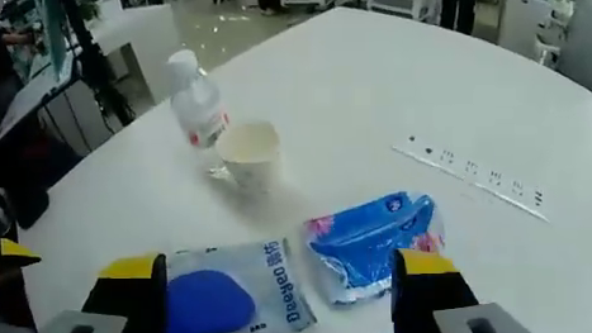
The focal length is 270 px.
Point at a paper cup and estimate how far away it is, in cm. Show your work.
Location: (249, 147)
Edge pixels: (246, 123), (250, 192)
Apparent span = sqrt((250 - 246)^2 + (192 - 123)^2) = 69 px
Real span ≈ 7.9 cm
Depth = focal length * real span / apparent span = 270 * 7.9 / 69 = 30.9 cm
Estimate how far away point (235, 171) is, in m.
0.290
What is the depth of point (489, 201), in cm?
26.0
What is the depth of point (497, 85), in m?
0.435
